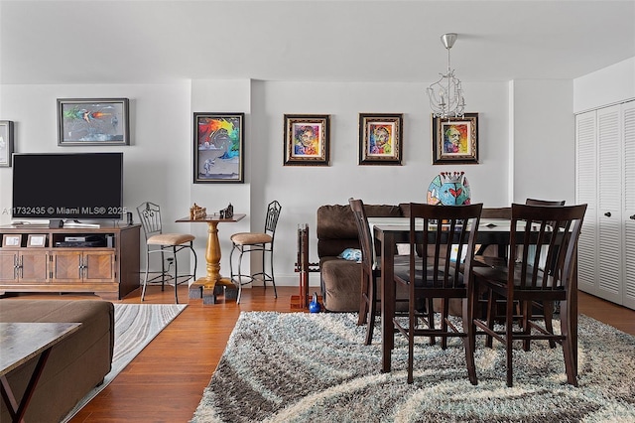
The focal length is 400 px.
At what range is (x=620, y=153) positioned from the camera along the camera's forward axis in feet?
12.9

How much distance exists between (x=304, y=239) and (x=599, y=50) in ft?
10.6

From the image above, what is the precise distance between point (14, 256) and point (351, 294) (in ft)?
11.5

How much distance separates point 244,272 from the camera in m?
4.63

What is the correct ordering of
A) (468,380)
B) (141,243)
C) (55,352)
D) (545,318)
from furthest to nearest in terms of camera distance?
(141,243) → (545,318) → (468,380) → (55,352)

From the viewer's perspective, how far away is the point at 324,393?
2.05 meters

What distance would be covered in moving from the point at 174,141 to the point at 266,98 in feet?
4.04

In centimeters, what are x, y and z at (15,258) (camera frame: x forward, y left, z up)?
(412, 314, -49)

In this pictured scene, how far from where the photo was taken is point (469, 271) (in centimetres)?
222

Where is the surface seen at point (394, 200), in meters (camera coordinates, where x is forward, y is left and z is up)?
(4.77, -0.93, 0.14)

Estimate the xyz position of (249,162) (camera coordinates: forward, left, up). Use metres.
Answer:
(4.67, 0.80, 0.58)

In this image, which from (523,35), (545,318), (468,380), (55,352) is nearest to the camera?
(55,352)

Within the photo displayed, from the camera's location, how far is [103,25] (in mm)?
3146

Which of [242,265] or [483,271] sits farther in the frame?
[242,265]

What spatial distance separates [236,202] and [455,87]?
9.04ft

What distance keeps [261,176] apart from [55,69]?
7.99 feet

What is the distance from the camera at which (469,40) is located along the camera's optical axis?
343 cm

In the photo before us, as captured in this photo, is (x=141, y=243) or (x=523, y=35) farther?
(x=141, y=243)

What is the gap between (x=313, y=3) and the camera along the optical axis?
2793 millimetres

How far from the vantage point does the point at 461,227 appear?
2428 millimetres

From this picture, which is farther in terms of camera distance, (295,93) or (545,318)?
(295,93)

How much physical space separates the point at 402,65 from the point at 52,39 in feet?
10.6

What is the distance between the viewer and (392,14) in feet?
9.68
